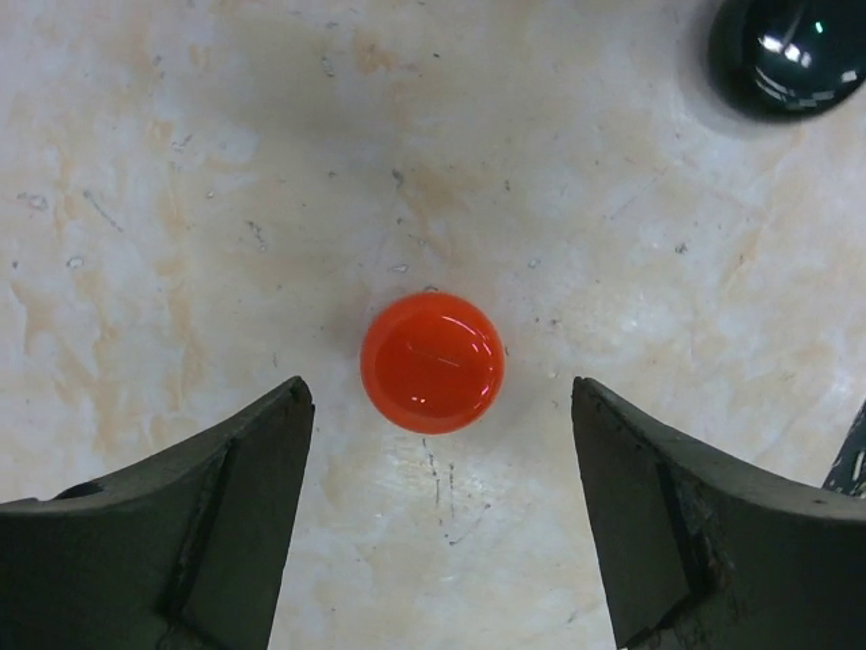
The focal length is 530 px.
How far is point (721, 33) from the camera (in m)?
0.16
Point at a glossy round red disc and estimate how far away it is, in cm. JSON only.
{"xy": [430, 352], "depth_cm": 17.2}
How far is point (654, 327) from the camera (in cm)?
18.9
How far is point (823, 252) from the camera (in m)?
0.18
